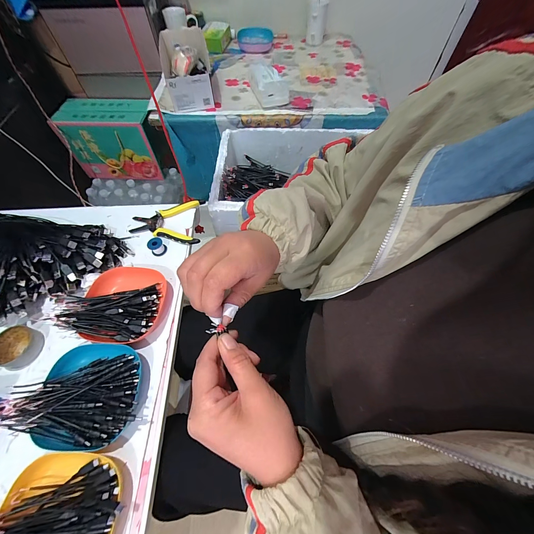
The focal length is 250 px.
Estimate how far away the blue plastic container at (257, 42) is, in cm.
96.3
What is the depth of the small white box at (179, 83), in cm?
76.7
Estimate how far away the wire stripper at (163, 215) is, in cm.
54.9
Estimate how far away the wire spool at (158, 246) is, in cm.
51.1
